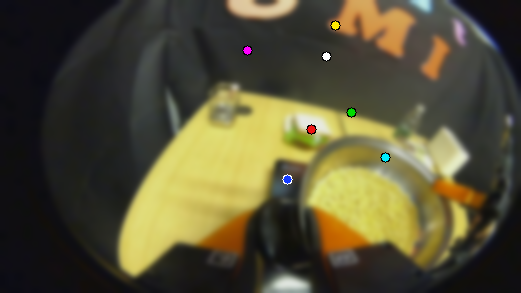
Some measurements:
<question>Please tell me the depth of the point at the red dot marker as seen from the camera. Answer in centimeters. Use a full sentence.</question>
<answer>The point at the red dot marker lies at roughly 43.2 cm from the camera.</answer>
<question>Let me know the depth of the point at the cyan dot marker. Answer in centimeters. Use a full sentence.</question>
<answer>Along the camera's viewing axis, the point at the cyan dot marker is 22.3 cm out.</answer>
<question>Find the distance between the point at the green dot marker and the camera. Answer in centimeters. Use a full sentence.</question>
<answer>Seen from the camera, the point at the green dot marker lies at a depth of 66.8 cm.</answer>
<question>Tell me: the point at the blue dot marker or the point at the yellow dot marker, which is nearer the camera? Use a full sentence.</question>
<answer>Of the point at the blue dot marker and the point at the yellow dot marker, the camera is closer to the point at the blue dot marker.</answer>
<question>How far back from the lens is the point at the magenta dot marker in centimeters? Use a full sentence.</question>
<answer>The point at the magenta dot marker appears at a camera distance of 55.5 cm.</answer>
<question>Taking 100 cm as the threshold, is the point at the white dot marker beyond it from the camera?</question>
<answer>No</answer>
